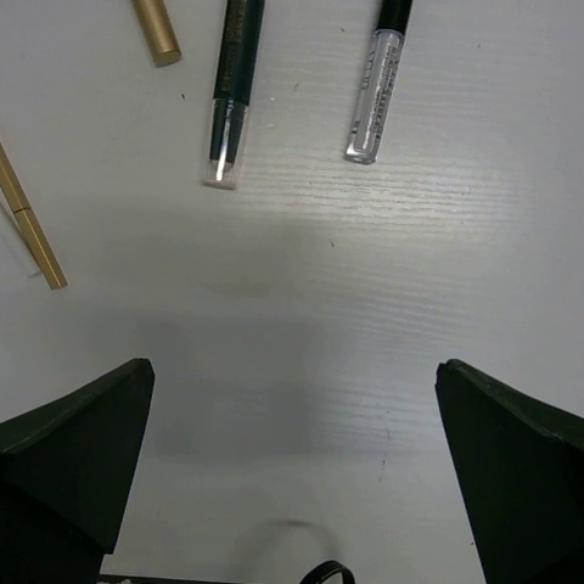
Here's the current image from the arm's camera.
If the black cap @ (394,18) is tapped gently on its right side as the camera sees it, so it shifts a bit, are the gold cap @ (159,24) and the black cap @ (394,18) closer together or further apart afterwards?
1. further apart 2. closer together
Answer: 2.
If the camera had to dodge the gold cap @ (159,24), which way should it dodge, left or right?
1. right 2. left
Answer: 1.
